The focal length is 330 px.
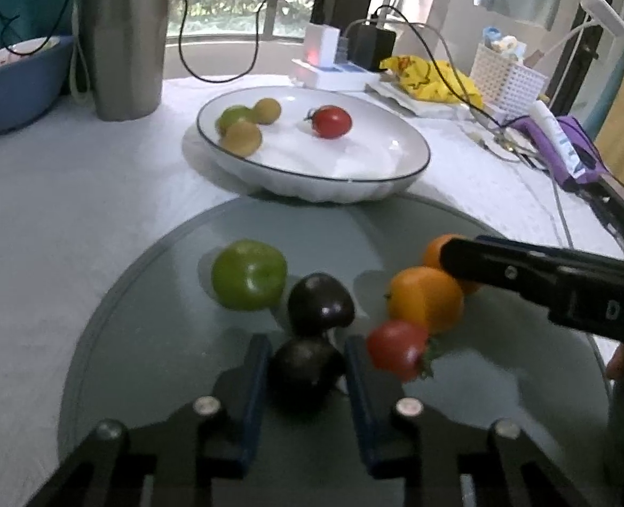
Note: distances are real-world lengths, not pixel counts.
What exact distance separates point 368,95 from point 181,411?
1.397 ft

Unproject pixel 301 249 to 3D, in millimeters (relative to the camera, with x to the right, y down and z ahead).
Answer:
(-5, -2, 177)

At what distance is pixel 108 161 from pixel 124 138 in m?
0.040

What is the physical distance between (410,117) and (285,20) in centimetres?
185.5

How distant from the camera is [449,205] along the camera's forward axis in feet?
0.795

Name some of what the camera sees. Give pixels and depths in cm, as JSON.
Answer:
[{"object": "dark plum", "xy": [304, 378], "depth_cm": 10.7}]

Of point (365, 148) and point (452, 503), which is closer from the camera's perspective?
point (452, 503)

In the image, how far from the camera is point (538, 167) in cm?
35.1

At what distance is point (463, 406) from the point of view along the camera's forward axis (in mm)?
127

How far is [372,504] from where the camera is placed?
0.307 ft

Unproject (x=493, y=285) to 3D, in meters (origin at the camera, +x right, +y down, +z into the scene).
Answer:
(0.082, 0.014, 0.132)

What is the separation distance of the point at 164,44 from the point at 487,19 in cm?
196.1

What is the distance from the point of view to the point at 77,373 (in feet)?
0.341

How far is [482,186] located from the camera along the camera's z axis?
0.279 metres

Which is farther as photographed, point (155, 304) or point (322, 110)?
point (322, 110)

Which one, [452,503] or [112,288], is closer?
[452,503]

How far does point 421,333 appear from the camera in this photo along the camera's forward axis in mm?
122

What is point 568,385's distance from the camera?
141 millimetres
